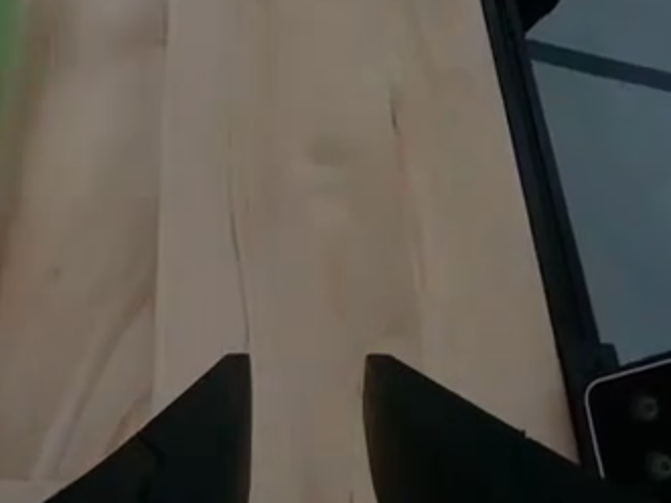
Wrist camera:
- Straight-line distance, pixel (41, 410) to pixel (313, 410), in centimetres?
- 8.1 cm
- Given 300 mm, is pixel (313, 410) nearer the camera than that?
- yes
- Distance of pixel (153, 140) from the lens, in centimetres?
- 22.2 cm
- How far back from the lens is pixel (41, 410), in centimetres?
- 17.1 cm
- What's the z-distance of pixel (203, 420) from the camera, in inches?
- 3.0 in
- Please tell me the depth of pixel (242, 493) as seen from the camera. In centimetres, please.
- 8.7 cm
